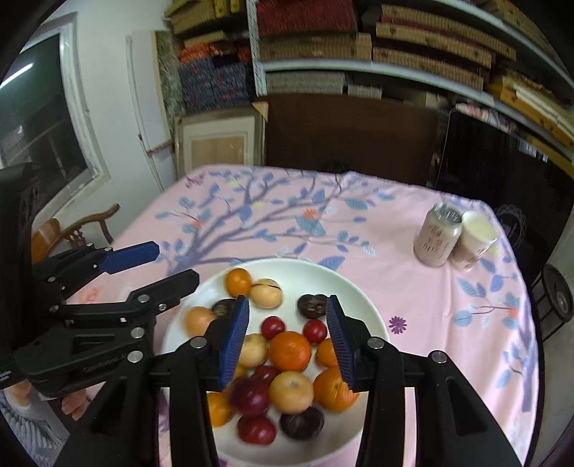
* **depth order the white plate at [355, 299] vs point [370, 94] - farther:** point [370, 94]
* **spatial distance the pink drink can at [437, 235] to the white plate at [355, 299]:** 162 mm
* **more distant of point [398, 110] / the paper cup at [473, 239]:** point [398, 110]
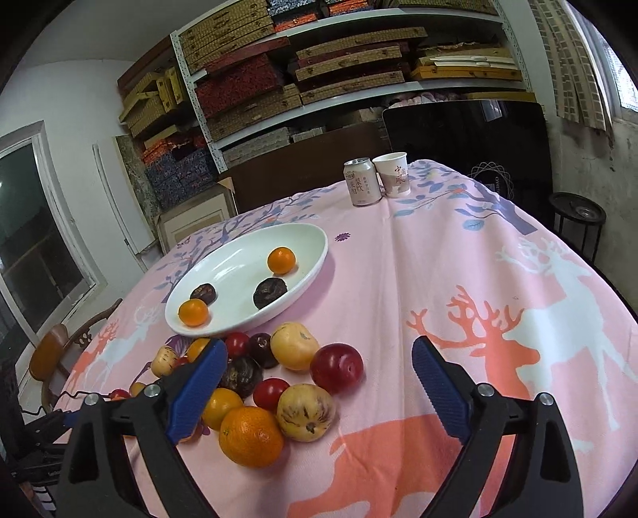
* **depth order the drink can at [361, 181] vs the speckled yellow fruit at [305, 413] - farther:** the drink can
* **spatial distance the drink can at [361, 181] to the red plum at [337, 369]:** 386 mm
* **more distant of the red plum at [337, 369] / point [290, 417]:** the red plum at [337, 369]
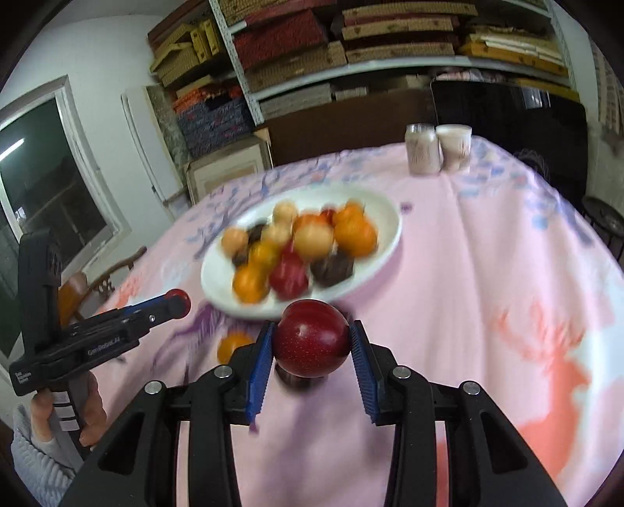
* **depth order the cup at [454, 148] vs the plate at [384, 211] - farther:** the cup
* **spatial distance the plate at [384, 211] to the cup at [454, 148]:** 226 mm
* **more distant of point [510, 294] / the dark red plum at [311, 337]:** point [510, 294]
